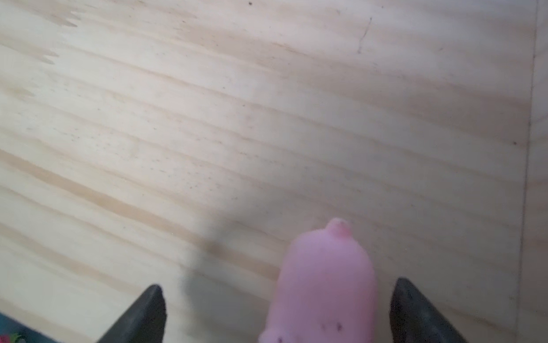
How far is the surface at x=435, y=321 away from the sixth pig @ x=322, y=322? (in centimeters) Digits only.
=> 2.9
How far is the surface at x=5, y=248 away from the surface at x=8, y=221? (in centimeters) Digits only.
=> 0.9
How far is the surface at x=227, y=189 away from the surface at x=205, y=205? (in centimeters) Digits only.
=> 1.0
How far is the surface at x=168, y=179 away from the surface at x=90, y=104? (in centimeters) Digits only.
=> 4.9
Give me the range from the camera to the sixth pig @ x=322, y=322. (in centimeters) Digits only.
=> 8.2
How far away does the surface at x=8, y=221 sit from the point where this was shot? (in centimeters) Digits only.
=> 11.7
